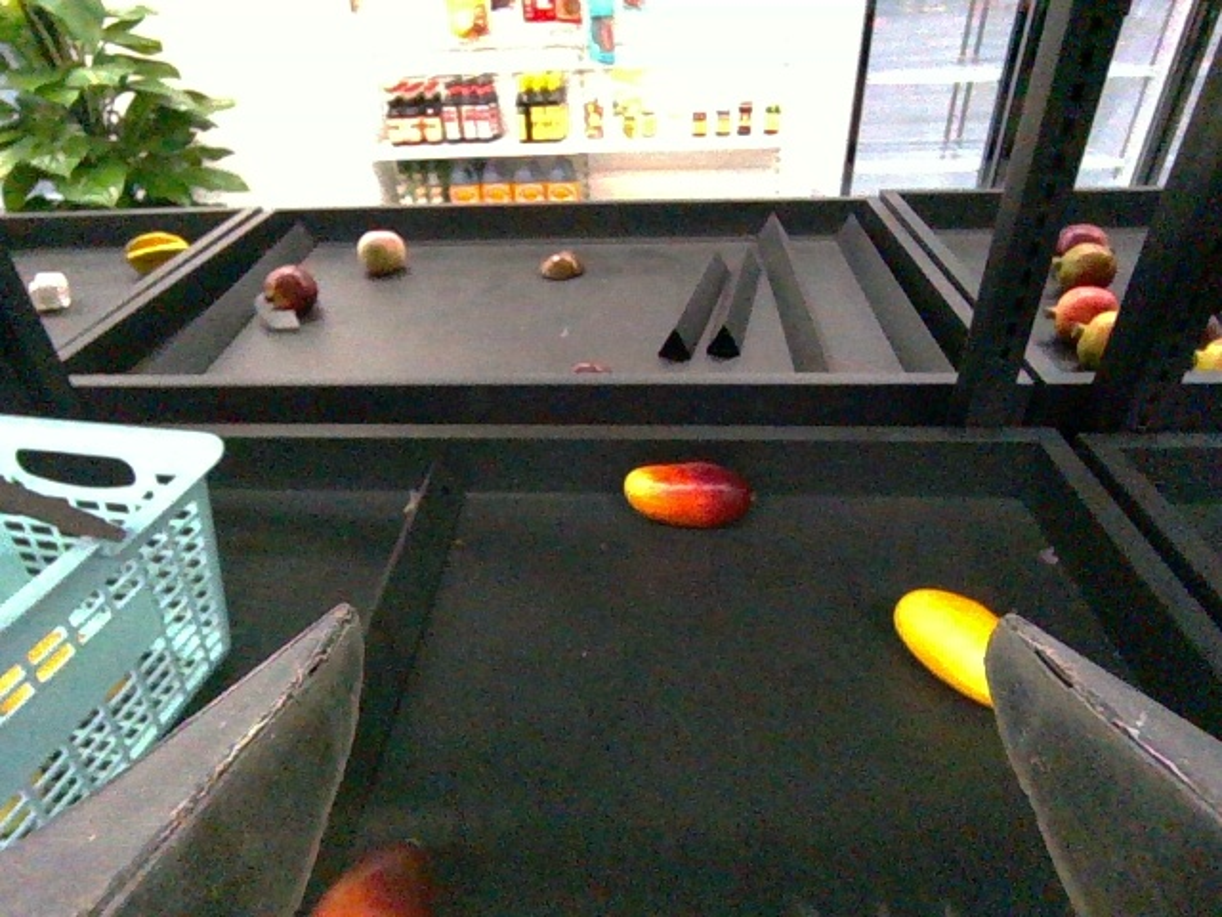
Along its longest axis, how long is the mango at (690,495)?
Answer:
around 129 mm
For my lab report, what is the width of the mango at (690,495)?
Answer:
around 63 mm
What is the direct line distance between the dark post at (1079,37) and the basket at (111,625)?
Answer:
around 803 mm
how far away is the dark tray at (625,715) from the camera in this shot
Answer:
around 581 mm
